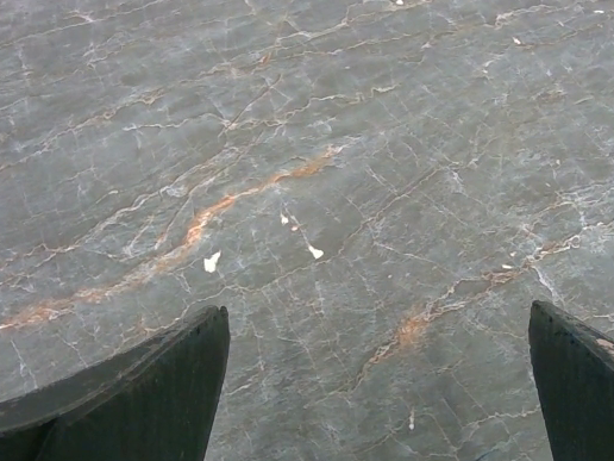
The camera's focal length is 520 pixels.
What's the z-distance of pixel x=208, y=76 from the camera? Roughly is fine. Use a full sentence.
Looking through the camera, pixel x=208, y=76 is about 0.31 m away.
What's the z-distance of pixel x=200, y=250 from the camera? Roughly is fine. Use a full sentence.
Looking through the camera, pixel x=200, y=250 is about 0.25 m away.
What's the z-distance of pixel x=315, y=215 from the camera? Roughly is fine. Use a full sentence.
Looking through the camera, pixel x=315, y=215 is about 0.25 m away.
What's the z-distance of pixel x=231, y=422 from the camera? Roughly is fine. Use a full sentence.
Looking through the camera, pixel x=231, y=422 is about 0.20 m away.
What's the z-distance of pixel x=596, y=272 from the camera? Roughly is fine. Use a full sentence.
Looking through the camera, pixel x=596, y=272 is about 0.21 m away.
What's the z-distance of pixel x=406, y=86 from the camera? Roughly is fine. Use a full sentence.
Looking through the camera, pixel x=406, y=86 is about 0.28 m away.
